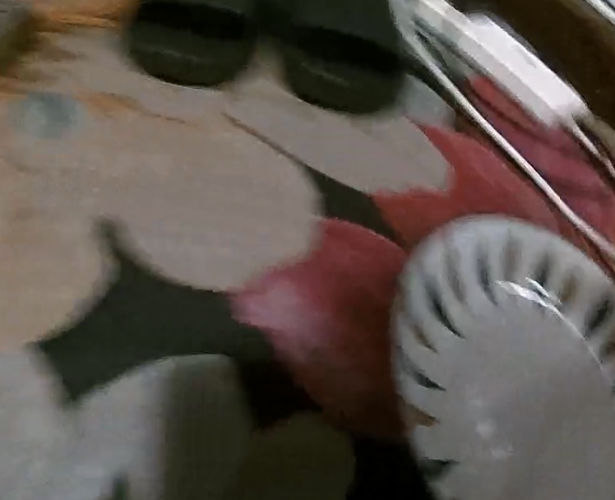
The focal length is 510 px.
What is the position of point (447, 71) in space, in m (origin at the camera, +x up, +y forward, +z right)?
(0.164, 0.422, 0.124)

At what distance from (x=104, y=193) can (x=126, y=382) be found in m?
0.102

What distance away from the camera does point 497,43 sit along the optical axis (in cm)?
45.2

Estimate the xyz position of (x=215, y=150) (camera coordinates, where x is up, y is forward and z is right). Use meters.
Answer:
(0.057, 0.277, -0.050)

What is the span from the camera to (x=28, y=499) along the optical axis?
5.83 inches

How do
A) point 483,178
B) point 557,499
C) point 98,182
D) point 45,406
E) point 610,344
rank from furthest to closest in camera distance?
point 483,178
point 610,344
point 98,182
point 557,499
point 45,406

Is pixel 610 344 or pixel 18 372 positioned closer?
pixel 18 372

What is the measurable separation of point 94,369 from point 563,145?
0.429 meters

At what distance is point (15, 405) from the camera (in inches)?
6.58

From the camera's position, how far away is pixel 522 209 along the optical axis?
1.107 ft

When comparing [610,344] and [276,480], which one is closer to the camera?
[276,480]

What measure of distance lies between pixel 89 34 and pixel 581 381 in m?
0.387

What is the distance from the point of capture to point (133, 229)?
231 millimetres

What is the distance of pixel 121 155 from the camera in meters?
0.257

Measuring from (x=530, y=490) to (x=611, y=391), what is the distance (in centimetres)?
9.0

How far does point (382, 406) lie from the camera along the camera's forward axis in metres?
0.215

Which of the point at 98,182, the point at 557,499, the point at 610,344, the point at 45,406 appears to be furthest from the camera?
the point at 610,344

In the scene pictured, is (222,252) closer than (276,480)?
No

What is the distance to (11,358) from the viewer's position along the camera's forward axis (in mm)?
178

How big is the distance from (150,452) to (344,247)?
0.462 ft

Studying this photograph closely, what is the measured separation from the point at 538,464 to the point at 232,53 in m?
0.290

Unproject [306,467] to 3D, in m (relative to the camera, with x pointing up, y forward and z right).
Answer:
(-0.086, 0.189, 0.000)

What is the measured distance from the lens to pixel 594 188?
0.402 metres
